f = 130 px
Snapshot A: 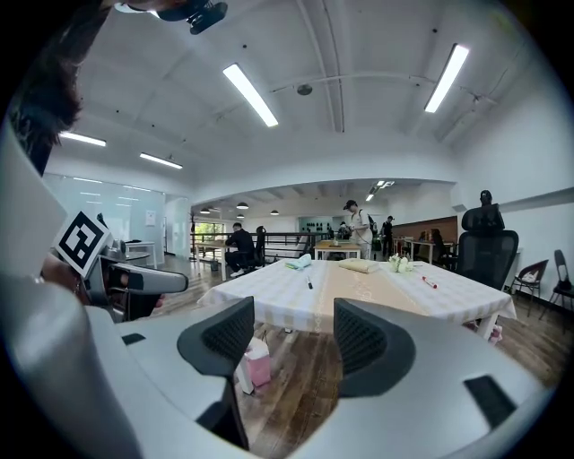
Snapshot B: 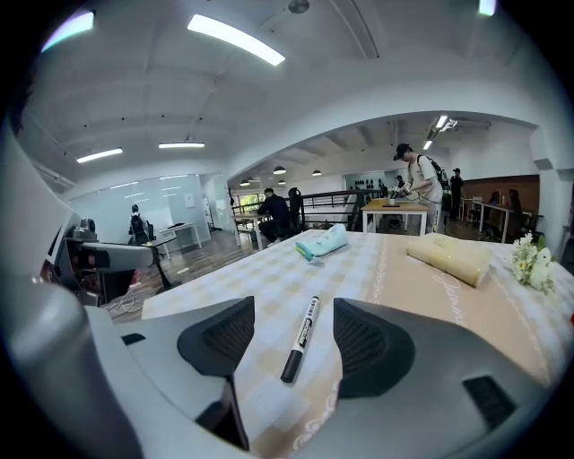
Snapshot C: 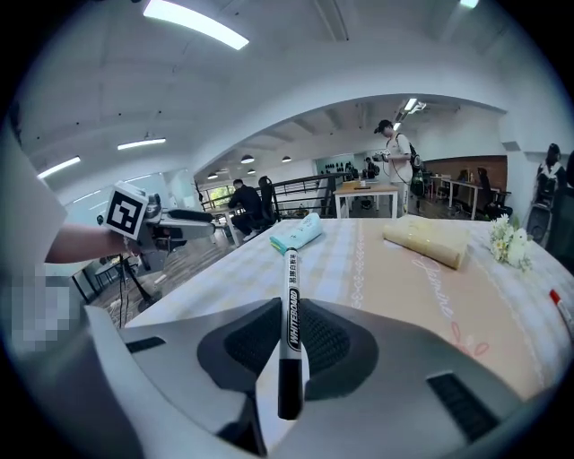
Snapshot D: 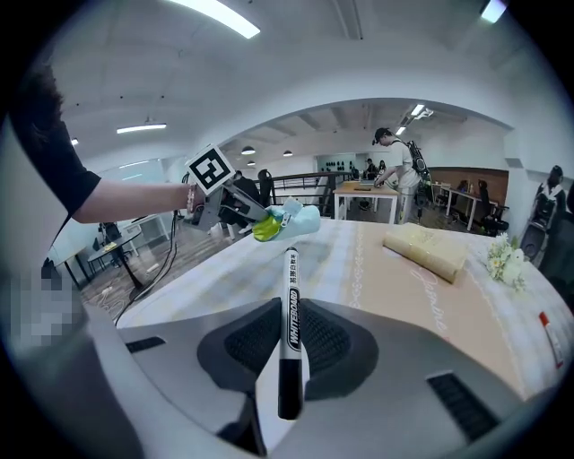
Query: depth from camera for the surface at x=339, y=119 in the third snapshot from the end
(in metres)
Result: 2.03 meters
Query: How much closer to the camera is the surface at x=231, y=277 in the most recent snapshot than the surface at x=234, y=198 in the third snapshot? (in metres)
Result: 2.06 meters
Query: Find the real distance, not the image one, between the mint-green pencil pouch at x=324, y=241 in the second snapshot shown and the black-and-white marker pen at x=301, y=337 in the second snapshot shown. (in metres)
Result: 0.32 meters
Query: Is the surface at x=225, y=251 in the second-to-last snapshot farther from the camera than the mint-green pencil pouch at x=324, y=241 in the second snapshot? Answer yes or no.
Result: yes
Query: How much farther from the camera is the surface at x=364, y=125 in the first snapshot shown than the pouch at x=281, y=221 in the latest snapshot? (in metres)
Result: 2.25 meters
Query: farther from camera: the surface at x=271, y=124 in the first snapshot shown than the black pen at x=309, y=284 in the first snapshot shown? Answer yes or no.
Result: yes
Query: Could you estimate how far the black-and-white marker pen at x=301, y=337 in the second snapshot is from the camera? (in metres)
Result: 0.17 meters
